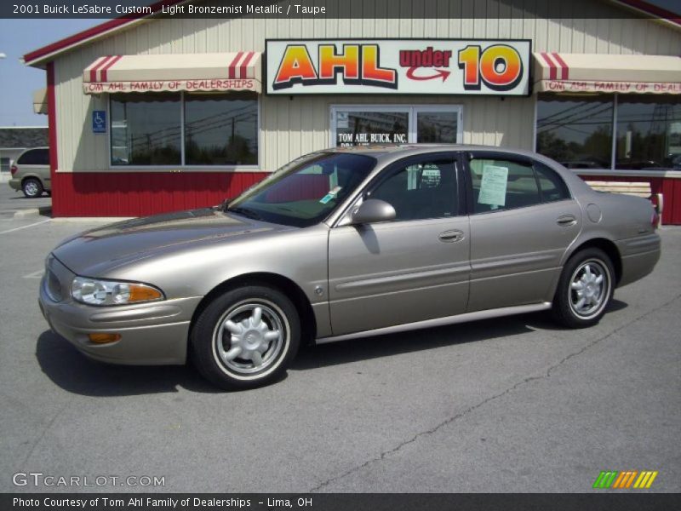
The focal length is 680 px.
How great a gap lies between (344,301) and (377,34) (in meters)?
9.45

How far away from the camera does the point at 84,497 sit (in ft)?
10.2

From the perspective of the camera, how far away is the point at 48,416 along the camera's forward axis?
13.1ft

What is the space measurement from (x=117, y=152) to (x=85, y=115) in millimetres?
924

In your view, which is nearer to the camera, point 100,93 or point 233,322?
point 233,322

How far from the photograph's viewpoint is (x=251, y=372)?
172 inches

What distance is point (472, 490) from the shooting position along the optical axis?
10.4ft

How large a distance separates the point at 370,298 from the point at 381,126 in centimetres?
883

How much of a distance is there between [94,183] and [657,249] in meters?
10.7

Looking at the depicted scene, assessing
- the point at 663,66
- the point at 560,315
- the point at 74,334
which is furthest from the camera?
the point at 663,66

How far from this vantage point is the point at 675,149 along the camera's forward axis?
42.8 ft

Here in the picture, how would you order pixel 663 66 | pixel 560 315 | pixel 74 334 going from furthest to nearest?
pixel 663 66 → pixel 560 315 → pixel 74 334

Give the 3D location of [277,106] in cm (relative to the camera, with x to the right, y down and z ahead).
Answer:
(-121, -284, 1309)

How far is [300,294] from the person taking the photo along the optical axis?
4.54 meters

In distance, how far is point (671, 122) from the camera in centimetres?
1303

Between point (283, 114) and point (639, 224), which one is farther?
point (283, 114)

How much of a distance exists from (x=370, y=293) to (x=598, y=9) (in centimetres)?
1066

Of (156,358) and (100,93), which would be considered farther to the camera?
(100,93)

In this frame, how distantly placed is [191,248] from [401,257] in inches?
57.4

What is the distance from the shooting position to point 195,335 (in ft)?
13.8

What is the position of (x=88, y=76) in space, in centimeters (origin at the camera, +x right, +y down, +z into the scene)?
(-452, -322, 1230)

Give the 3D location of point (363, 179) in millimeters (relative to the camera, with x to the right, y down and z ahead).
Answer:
(160, -539, 4848)

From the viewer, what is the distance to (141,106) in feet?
44.2
